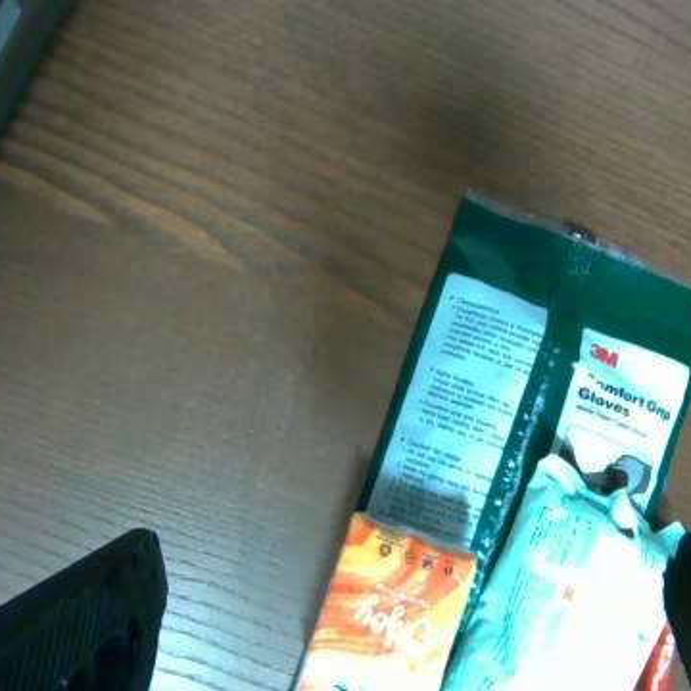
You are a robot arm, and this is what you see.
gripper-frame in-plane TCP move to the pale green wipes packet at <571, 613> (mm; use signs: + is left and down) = [-64, 130]
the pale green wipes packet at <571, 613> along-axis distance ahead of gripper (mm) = 103
